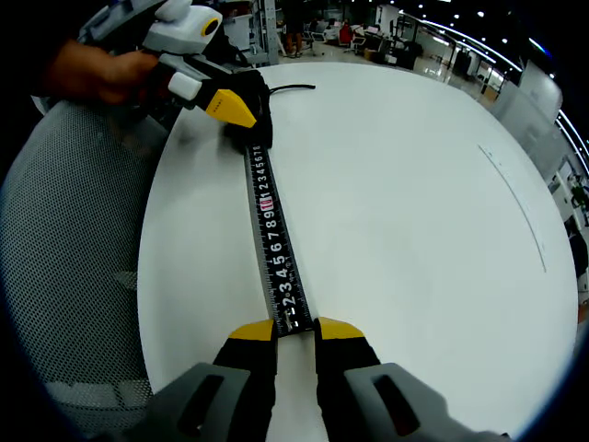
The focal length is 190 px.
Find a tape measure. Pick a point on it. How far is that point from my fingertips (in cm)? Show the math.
Where the fingertips would meet: pixel (303, 315), depth ≈ 12.5 cm
Tape measure: pixel (281, 278), depth ≈ 12.9 cm
Ahead = object depth − fingertip depth = 12.9 − 12.5 = 0.4 cm
Right of the fingertips ≈ -1.5 cm
Down from the fingertips ≈ -2.7 cm
Distance = √(ahead² + right² + down²) = √(0.4² + (-1.5)² + (-2.7)²) = 3.1 cm
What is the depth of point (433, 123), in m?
0.266
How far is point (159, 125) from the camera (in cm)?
24.2
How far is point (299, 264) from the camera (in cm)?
14.8
